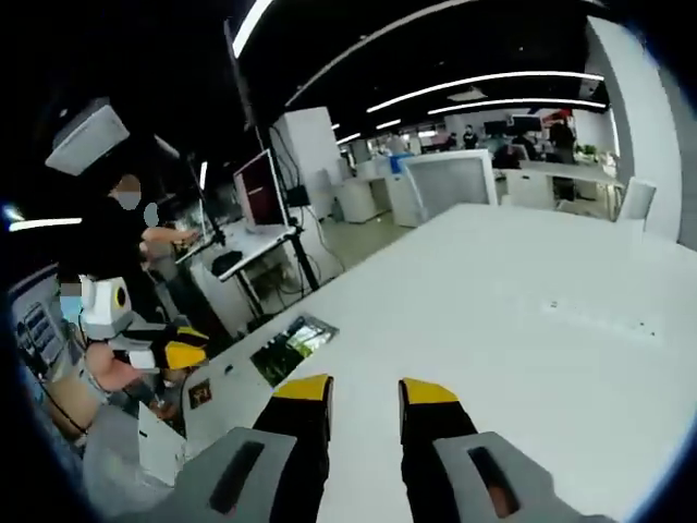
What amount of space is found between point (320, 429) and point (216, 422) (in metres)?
0.34

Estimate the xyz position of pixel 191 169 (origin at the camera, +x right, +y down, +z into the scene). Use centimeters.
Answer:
(-108.2, -65.1, 104.6)

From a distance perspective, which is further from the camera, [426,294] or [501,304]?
[426,294]

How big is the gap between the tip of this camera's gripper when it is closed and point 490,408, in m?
0.18

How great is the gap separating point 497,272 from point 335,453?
436 mm

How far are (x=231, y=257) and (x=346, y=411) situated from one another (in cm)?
47.2

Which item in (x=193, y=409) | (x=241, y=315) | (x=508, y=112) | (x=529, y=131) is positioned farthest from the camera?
(x=508, y=112)

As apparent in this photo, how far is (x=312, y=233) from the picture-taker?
2035 millimetres

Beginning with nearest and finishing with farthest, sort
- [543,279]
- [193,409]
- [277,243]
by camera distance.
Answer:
1. [193,409]
2. [543,279]
3. [277,243]

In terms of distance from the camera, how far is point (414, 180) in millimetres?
1078

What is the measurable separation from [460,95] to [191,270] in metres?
5.73

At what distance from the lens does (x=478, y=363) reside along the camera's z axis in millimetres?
263

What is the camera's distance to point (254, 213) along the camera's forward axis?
74.1 centimetres

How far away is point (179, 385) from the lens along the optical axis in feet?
1.08

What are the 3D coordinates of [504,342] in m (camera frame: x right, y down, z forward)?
(0.204, 0.101, 0.276)

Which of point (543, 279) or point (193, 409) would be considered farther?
point (543, 279)

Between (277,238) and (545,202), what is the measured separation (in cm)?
214.9

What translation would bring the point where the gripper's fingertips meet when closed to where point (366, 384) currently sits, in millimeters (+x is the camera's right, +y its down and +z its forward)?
(-6, 96, 161)

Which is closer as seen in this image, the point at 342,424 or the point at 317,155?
the point at 342,424

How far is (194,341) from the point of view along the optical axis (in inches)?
8.65

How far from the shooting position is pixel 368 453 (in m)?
0.20

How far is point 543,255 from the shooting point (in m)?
0.42

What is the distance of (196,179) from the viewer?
108.5 centimetres

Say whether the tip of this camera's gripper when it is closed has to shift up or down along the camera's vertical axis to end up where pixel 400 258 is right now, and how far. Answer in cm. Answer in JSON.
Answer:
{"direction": "up", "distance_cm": 9.2}

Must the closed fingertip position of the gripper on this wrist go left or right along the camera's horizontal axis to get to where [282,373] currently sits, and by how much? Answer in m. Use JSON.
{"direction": "left", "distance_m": 0.142}

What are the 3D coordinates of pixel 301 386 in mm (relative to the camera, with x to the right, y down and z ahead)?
(-28, 51, 92)

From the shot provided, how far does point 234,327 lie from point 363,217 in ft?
8.35
